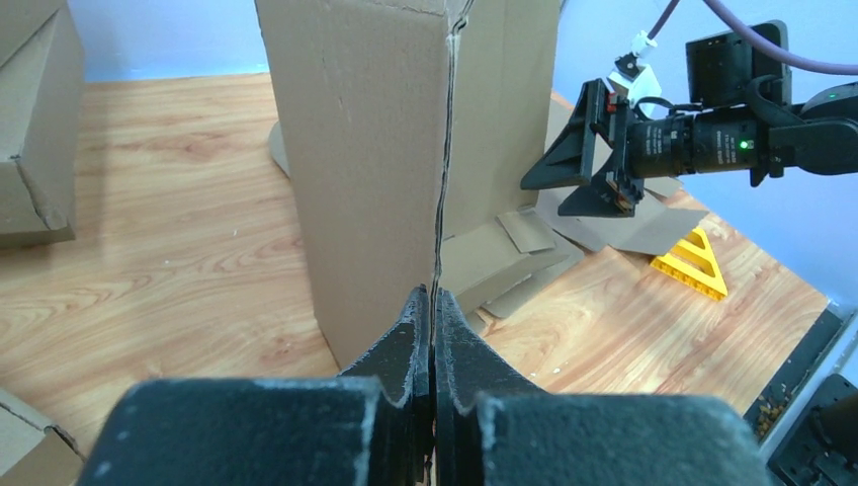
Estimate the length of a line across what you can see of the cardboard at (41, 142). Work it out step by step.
Physical size ≈ 17.6 cm
Edge pixels: (41, 27), (41, 243)
Size in pixels = 243 - 27 = 216 px
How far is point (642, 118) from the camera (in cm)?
44.4
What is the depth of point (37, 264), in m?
0.348
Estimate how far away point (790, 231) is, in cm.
67.0
